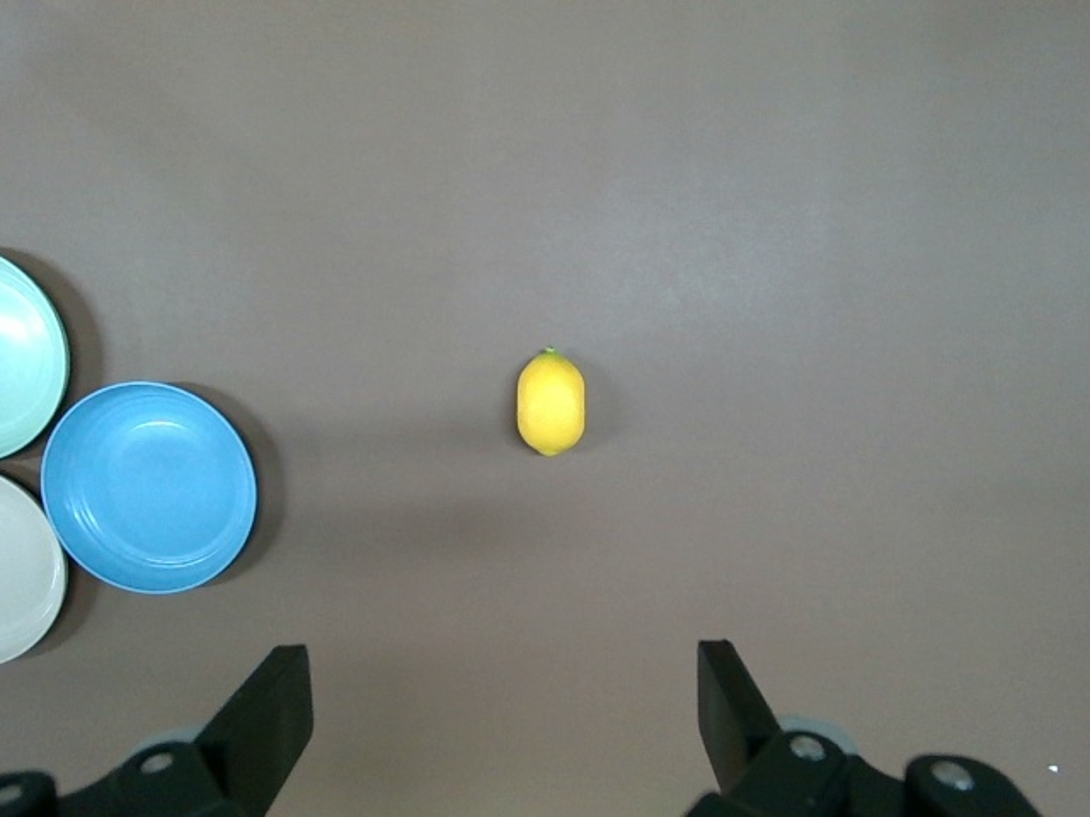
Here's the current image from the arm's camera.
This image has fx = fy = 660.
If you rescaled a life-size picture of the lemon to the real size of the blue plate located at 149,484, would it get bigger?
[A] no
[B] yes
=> B
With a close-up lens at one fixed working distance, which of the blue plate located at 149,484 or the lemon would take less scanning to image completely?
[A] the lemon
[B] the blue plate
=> A
